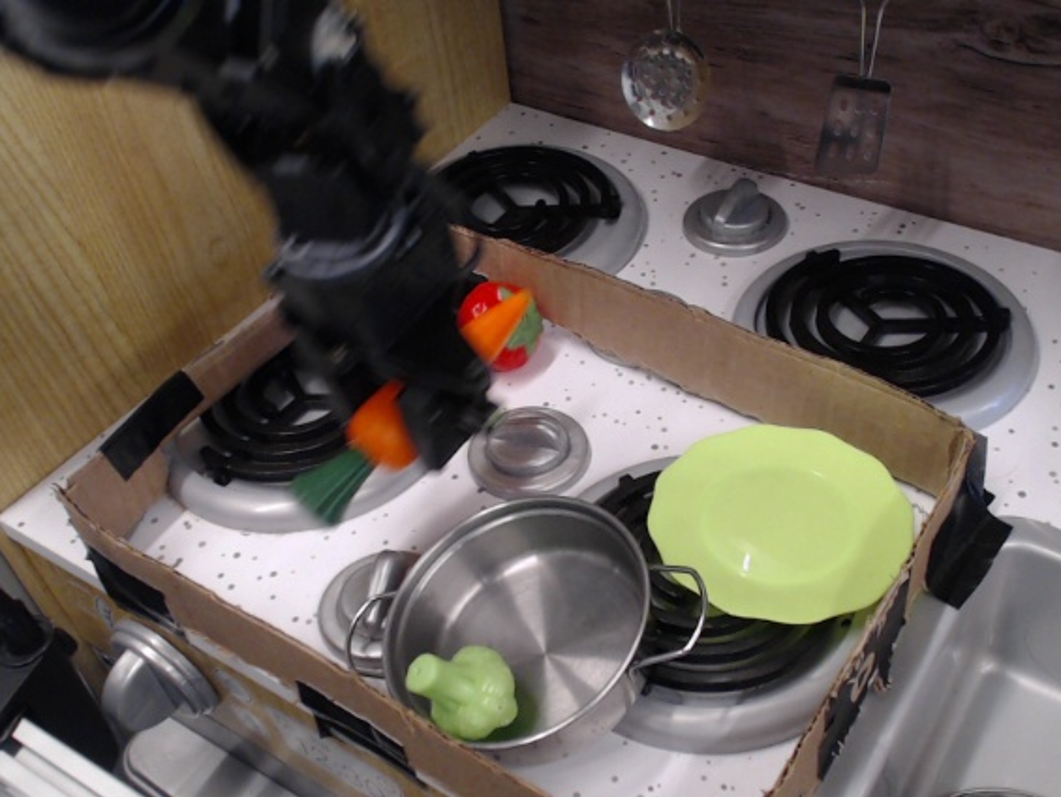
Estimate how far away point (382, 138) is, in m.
0.327
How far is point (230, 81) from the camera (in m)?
0.264
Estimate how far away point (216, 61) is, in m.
0.254
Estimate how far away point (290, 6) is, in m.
0.277
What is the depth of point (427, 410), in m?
0.387
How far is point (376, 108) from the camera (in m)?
0.324
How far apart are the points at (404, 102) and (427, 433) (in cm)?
11.3
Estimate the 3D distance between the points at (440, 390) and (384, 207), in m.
0.065
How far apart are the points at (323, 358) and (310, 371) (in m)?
0.014
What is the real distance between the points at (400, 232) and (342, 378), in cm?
8.3
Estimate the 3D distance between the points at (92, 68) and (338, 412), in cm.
19.2
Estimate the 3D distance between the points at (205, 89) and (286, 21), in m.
0.026
